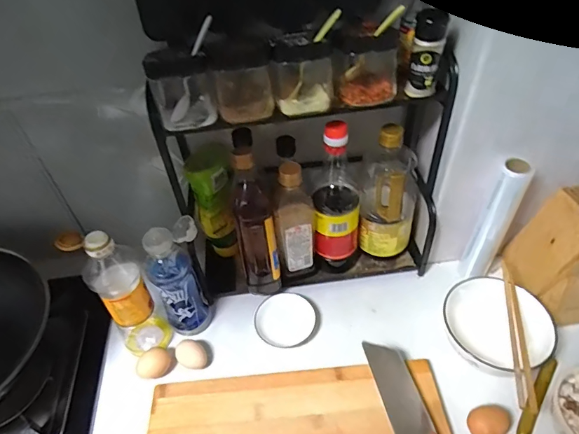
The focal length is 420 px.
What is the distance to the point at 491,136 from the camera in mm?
564

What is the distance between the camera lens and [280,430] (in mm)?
570

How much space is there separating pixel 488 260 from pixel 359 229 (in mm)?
221

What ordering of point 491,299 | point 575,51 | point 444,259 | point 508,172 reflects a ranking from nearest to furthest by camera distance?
point 575,51 → point 508,172 → point 491,299 → point 444,259

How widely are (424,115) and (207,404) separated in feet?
1.854

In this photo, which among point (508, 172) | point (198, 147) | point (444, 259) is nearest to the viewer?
point (508, 172)

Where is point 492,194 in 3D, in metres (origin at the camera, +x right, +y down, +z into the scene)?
(0.297, -0.033, 0.608)

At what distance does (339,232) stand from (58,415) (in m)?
0.503

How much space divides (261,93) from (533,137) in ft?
1.242

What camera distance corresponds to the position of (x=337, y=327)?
69.0 cm

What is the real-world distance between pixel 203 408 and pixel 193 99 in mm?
429

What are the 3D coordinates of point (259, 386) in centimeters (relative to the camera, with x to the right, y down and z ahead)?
(-4.4, 25.3, 62.1)

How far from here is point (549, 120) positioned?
0.557 meters

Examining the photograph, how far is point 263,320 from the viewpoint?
0.697 metres

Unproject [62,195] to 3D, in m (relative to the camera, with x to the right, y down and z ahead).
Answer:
(-0.620, -0.058, 1.135)

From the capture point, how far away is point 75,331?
68.7 centimetres

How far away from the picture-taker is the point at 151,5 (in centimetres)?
50.6

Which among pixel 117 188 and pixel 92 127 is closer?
pixel 92 127

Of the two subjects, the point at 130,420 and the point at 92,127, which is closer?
the point at 130,420

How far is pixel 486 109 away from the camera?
0.525 meters

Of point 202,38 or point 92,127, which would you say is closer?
point 202,38

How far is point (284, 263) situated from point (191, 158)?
0.775ft

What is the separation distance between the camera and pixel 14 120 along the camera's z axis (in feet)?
3.010
